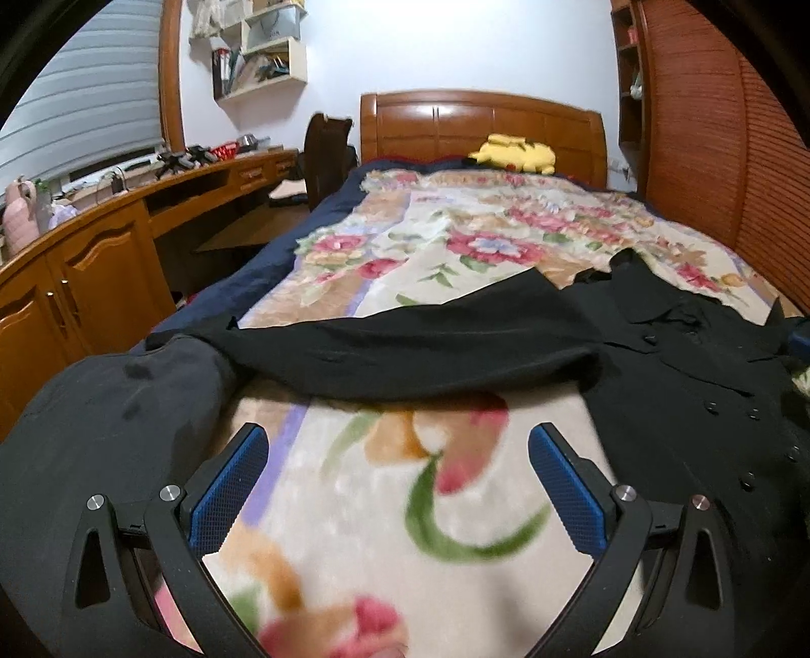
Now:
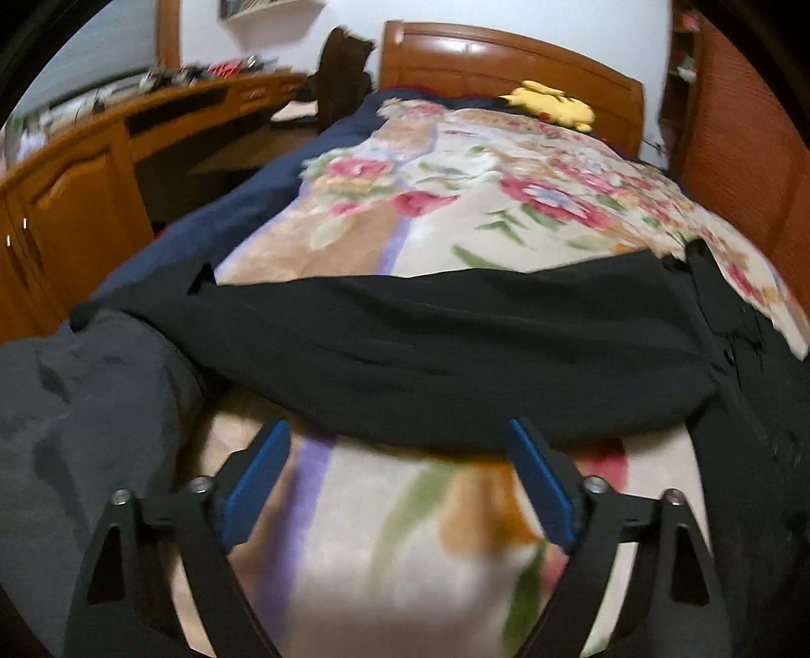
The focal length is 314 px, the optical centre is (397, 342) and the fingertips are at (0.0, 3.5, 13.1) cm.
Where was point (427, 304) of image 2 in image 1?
[368, 330]
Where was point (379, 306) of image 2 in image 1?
[340, 334]
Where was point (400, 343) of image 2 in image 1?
[350, 352]
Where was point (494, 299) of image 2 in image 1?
[413, 322]
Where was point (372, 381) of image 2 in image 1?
[332, 371]
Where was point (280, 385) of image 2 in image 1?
[280, 374]
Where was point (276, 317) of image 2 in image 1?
[278, 342]
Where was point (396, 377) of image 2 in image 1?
[345, 368]
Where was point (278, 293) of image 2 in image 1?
[280, 331]
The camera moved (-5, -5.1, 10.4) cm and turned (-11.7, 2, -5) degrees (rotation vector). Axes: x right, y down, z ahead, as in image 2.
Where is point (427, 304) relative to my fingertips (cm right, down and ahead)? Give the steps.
Same point in image 1: (368, 330)
Lens distortion: small
Corrected for the turn = (368, 330) rotated by (11.7, -2, 5) degrees = (360, 261)
Disparity in x = 360 - 427 = -67 px
Pixels from centre = 360 - 397 = -37 px
Depth = (focal length × move right - pixels from centre × move ahead) / disparity = (314 × (-5) - (-37) × 10.4) / (-67) = (-1570 - (-384.8)) / (-67) = -1185.2 / (-67) = 17.7 cm
Right of the camera = (x - centre x) × depth / focal length = (427 - 397) × 17.7 / 314 = 1.7 cm
Down from the camera = (y - centre y) × depth / focal length = (304 - 342) × 17.7 / 314 = -2.1 cm
Offset = (right, down, depth) - fingertips = (1.7, -2.1, 17.7) - (0.0, 3.5, 13.1) = (1.7, -5.6, 4.6) cm
Between the fingers? no
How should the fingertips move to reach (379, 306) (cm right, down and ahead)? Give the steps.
Same point in image 1: (340, 334)
Lens distortion: small
Corrected for the turn = (340, 334) rotated by (11.7, -2, 5) degrees = (331, 263)
Disparity in x = 331 - 379 = -48 px
Pixels from centre = 331 - 397 = -66 px
Depth = (focal length × move right - pixels from centre × move ahead) / disparity = (314 × (-5) - (-66) × 10.4) / (-48) = (-1570 - (-686.4)) / (-48) = -883.6 / (-48) = 18.4 cm
Right of the camera = (x - centre x) × depth / focal length = (379 - 397) × 18.4 / 314 = -1.1 cm
Down from the camera = (y - centre y) × depth / focal length = (306 - 342) × 18.4 / 314 = -2.1 cm
Offset = (right, down, depth) - fingertips = (-1.1, -2.1, 18.4) - (0.0, 3.5, 13.1) = (-1.1, -5.6, 5.3) cm
Between the fingers? no
